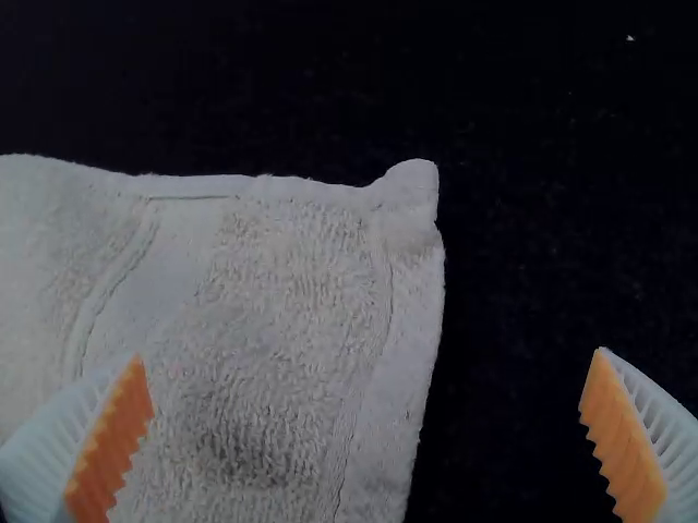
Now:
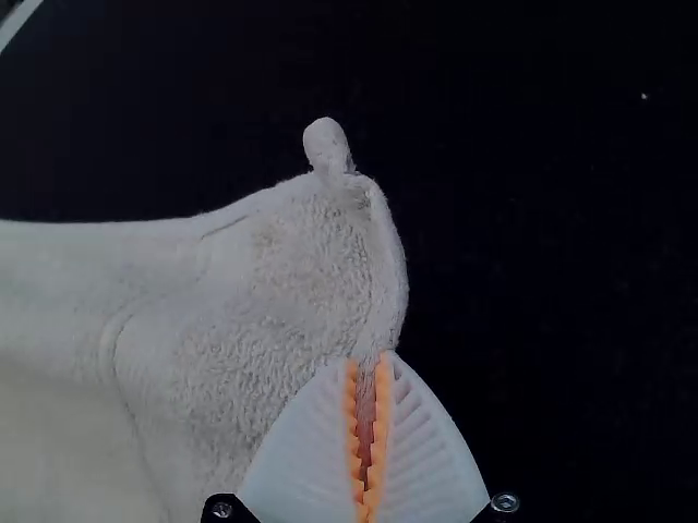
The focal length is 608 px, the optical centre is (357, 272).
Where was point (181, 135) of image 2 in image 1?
[29, 99]
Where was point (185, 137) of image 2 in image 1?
[34, 101]
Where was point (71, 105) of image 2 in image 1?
out of view
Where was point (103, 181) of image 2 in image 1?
out of view
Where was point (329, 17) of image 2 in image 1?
out of view
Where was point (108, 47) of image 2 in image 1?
out of view
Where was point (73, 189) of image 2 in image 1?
out of view
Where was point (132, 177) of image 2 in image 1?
out of view
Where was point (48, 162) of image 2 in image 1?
out of view
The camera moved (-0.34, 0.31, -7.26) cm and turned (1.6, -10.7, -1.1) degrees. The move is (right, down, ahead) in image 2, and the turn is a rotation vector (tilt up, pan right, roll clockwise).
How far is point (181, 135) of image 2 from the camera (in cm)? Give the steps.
Match in image 1: (29, 99)
Lens distortion: too large to triangulate
Estimated depth ≈ 32.1 cm
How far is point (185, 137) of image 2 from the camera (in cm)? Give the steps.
Match in image 1: (34, 101)
Lens distortion: too large to triangulate
Estimated depth ≈ 31.8 cm
